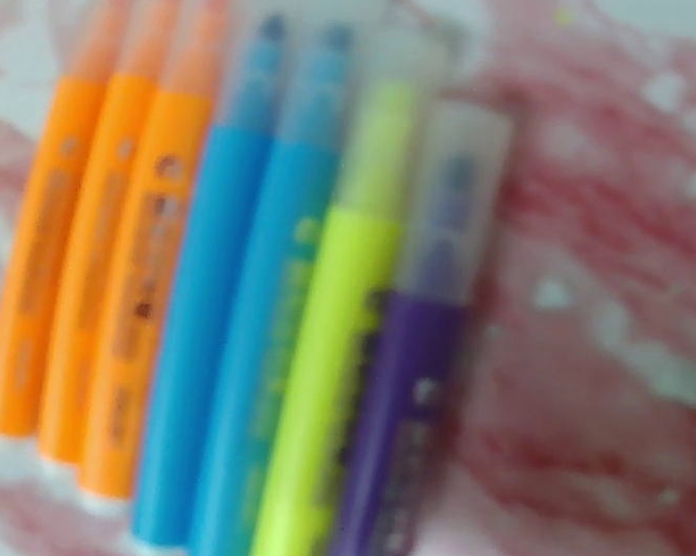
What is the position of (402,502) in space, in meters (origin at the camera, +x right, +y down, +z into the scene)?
(0.010, 0.042, 0.125)

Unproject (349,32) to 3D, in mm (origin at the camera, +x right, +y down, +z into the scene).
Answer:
(0, -52, 141)

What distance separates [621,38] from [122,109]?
10.7 centimetres

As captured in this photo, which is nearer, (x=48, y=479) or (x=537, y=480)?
(x=537, y=480)

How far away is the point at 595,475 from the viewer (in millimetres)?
123

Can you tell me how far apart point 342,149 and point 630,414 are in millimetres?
74

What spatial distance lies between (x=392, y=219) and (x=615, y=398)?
0.175 ft

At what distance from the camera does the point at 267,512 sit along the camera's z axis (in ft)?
0.44

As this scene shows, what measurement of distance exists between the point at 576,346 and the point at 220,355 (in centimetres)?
6.9

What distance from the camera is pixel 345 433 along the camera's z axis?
129 millimetres

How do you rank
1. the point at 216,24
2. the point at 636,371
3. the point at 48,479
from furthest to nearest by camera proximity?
the point at 48,479, the point at 216,24, the point at 636,371

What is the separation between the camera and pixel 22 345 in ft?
0.52

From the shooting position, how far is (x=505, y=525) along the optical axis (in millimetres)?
129

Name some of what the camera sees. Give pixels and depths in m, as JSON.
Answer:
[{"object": "purple pen", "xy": [383, 451], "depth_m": 0.124}]

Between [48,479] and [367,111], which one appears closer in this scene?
[367,111]

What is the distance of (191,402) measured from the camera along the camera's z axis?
0.14 meters

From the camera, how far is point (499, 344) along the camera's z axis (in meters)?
0.13

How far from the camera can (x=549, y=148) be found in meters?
0.13
